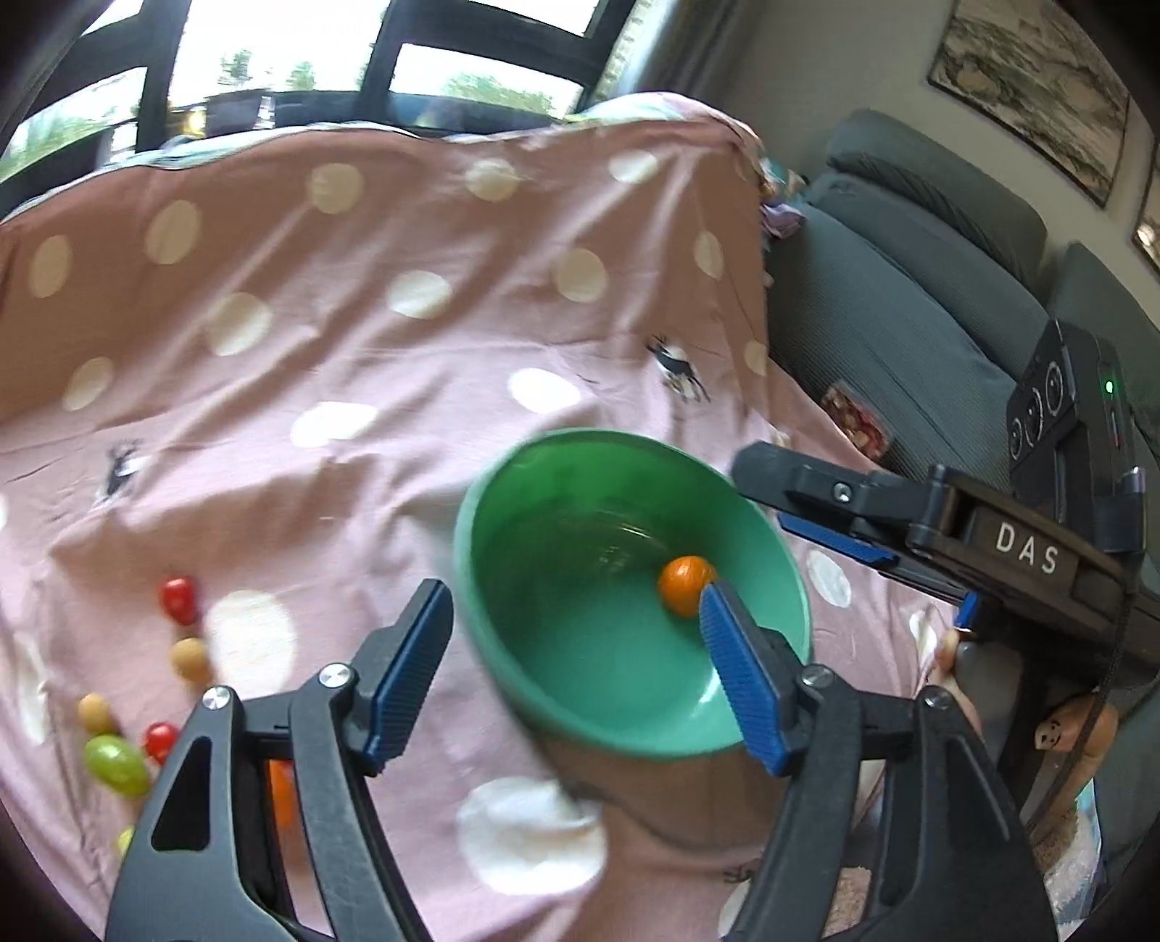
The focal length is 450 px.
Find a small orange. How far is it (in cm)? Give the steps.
Position in the image: (685, 577)
Edge pixels: (669, 612), (696, 556)
Span in the image = √((696 − 669)² + (612 − 556)²) = 62 px
Actual span ≈ 4.2 cm
Distance = focal length × actual span / span in the image = 450 × 4.2 / 62 = 30.5 cm
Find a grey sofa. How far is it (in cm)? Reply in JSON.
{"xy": [906, 305], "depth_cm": 58.5}
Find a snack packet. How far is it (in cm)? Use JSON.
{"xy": [855, 428], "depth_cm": 55.5}
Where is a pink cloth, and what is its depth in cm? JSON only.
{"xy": [362, 327], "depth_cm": 38.1}
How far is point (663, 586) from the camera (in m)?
0.291
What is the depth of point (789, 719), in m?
0.066
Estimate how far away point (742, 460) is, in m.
0.136
